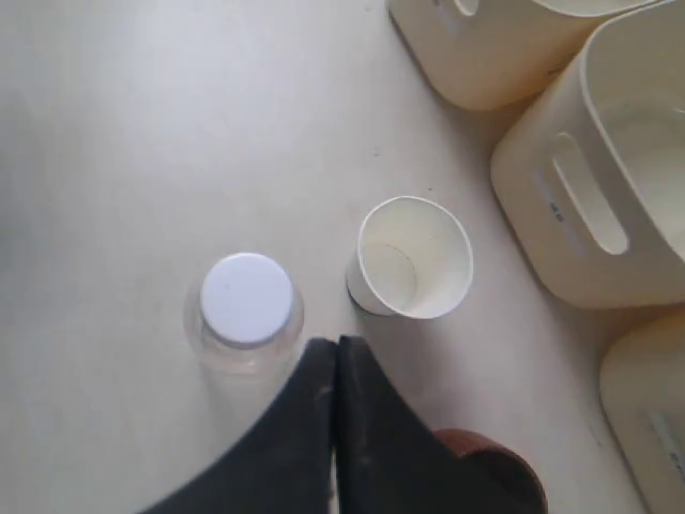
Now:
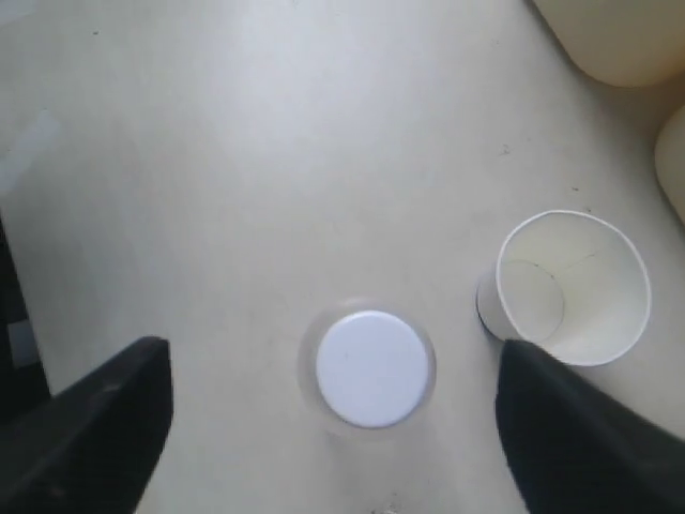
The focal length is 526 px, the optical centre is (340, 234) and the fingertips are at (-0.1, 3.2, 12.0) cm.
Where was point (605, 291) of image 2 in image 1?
[443, 265]
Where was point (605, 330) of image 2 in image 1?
[442, 294]
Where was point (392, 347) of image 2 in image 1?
[265, 281]
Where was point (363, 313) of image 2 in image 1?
[241, 254]
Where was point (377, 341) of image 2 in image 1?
[252, 276]
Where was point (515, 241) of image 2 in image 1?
[373, 220]
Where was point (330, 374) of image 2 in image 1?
[212, 300]
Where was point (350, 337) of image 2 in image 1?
[231, 273]
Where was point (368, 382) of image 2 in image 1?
[245, 307]
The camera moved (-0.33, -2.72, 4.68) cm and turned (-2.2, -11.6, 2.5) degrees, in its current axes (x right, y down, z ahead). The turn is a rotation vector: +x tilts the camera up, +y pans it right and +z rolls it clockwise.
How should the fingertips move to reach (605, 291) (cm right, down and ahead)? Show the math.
In image 1: (443, 265)
Lens distortion: small
With the camera's turn undone = (443, 265) rotated by (2.2, 11.6, -2.5) degrees = (560, 239)
Parallax in y = 239 − 291 = -52 px
Pixels from centre = 239 − 234 = 5 px
Depth = (focal length × move down − pixels from centre × move ahead) ÷ parallax = (526 × (-2.72) − 5 × 4.68) ÷ (-52) = (-1430.72 − 23.4) ÷ (-52) = -1454.12 ÷ (-52) = 28.0 cm
Right of the camera ≈ 13.9 cm
Down from the camera ≈ 3.0 cm
From the fingertips = (right, down, depth) − fingertips = (13.9, 3.0, 28.0) − (-0.1, 3.2, 12.0) = (14.0, -0.2, 16.0) cm
Between the fingers? no
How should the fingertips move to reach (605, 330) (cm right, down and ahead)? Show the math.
In image 1: (442, 294)
Lens distortion: small
With the camera's turn undone = (442, 294) rotated by (2.2, 11.6, -2.5) degrees = (560, 270)
Parallax in y = 270 − 330 = -60 px
Pixels from centre = 270 − 234 = 36 px
Depth = (focal length × move down − pixels from centre × move ahead) ÷ parallax = (526 × (-2.72) − 36 × 4.68) ÷ (-60) = (-1430.72 − 168.48) ÷ (-60) = -1599.2 ÷ (-60) = 26.7 cm
Right of the camera ≈ 13.3 cm
Down from the camera ≈ 4.8 cm
From the fingertips = (right, down, depth) − fingertips = (13.3, 4.8, 26.7) − (-0.1, 3.2, 12.0) = (13.4, 1.6, 14.7) cm
Between the fingers? no
